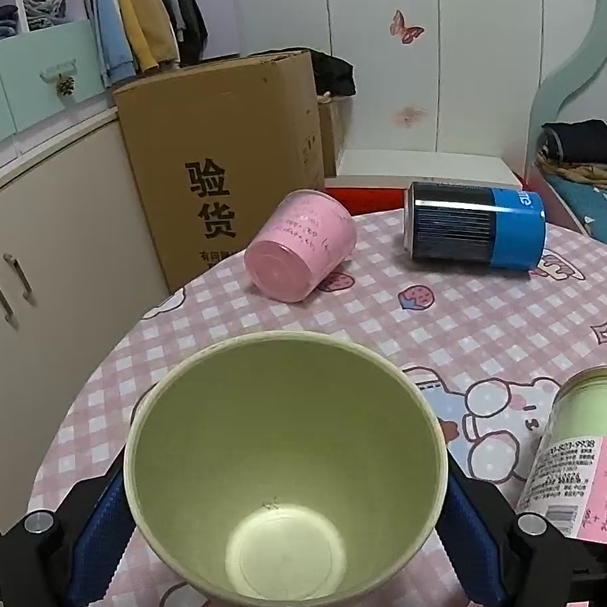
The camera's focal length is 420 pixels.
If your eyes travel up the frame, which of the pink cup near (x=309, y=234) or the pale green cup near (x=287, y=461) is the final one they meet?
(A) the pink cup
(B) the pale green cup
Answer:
A
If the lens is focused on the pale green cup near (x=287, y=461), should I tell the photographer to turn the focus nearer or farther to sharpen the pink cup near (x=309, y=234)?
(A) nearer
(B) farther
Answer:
B
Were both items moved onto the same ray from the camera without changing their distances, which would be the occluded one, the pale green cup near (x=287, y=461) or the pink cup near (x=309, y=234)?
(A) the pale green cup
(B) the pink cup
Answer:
B
